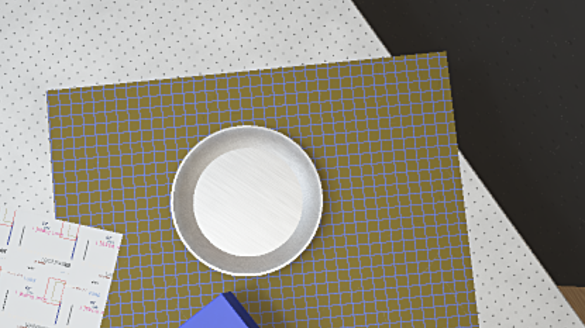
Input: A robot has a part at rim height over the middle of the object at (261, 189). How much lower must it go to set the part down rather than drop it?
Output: 1.6 centimetres.
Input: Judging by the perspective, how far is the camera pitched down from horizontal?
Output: 80°.
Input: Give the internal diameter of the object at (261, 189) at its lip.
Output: 15.5 centimetres.
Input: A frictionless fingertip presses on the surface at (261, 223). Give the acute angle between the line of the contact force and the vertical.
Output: 0°.
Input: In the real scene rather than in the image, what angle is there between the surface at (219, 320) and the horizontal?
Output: 0°.
